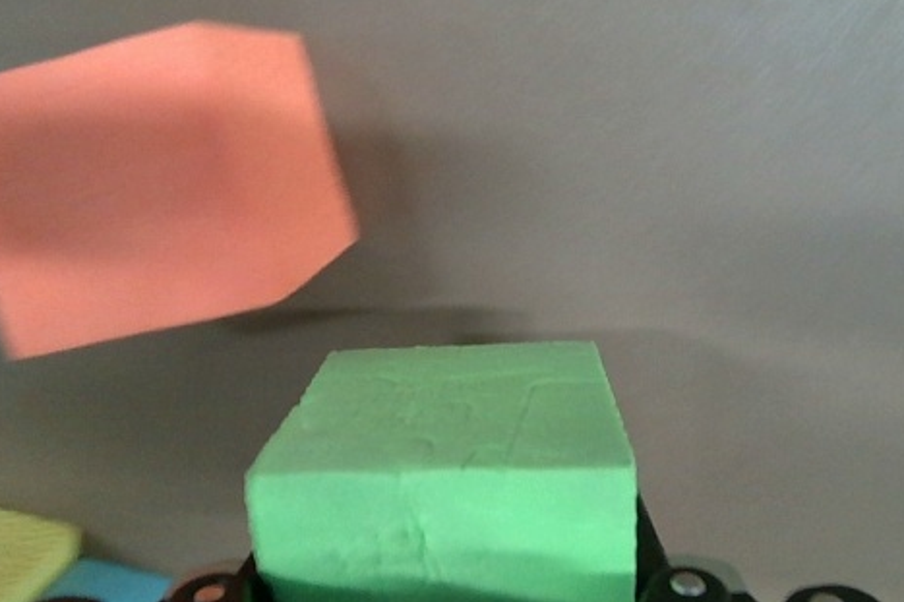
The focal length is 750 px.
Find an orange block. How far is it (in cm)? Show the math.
Location: (144, 210)
Endpoints: (103, 45), (178, 326)
Apparent size = sqrt((178 - 103)^2 + (326 - 45)^2) = 291 px
True size: about 5.8 cm
Depth = focal length * true size / apparent size = 750 * 5.8 / 291 = 14.9 cm
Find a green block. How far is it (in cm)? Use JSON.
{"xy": [446, 511], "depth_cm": 10.7}
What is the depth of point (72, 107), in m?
0.146
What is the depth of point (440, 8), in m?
0.195
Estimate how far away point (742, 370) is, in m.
0.213
